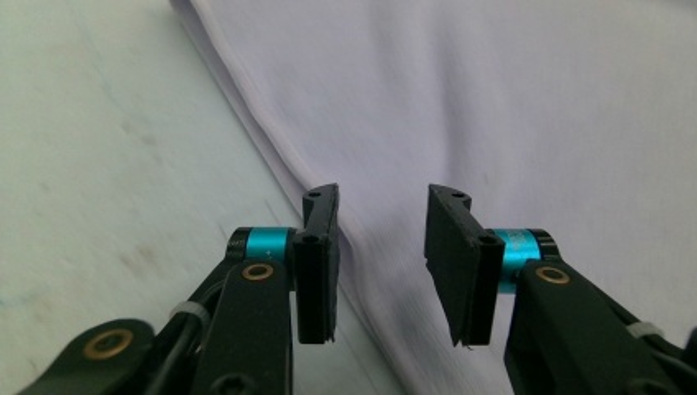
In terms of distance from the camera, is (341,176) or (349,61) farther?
(349,61)

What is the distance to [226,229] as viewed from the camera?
136 millimetres

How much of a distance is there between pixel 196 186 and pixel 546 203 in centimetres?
14.9

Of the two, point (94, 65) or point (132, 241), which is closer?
point (132, 241)

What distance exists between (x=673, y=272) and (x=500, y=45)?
15.0 centimetres

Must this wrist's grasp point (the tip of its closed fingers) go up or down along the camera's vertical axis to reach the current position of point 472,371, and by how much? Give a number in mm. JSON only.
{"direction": "down", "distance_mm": 40}

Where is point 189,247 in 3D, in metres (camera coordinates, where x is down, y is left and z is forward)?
(0.018, 0.058, 0.130)

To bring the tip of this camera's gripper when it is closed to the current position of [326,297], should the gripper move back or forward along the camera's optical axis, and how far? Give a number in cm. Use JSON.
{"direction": "back", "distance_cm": 3.8}

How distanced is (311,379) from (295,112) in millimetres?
116

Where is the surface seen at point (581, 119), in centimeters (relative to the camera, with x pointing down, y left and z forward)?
(-4.1, -12.2, 18.7)

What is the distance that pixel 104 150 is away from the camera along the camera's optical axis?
0.492 ft

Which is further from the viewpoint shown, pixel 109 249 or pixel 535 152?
pixel 535 152

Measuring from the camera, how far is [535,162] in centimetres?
16.8

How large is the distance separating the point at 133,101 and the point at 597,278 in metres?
0.215

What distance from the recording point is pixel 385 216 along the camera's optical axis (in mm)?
145

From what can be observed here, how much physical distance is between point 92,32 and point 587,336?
9.79 inches

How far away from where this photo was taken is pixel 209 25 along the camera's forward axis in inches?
8.01

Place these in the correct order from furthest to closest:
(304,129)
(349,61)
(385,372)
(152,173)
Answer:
(349,61), (304,129), (152,173), (385,372)

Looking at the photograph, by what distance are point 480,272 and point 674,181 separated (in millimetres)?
161

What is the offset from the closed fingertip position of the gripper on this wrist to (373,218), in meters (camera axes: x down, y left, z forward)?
(0.001, -0.001, 0.031)

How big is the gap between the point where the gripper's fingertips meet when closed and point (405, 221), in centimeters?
3.4

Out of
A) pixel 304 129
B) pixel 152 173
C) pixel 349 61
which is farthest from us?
pixel 349 61

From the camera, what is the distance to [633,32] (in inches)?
9.48

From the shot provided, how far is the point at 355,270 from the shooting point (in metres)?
0.132

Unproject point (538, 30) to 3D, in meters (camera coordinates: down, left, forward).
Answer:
(-0.109, -0.124, 0.232)

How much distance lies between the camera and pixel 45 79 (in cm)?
16.9

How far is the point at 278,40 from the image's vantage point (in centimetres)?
20.2
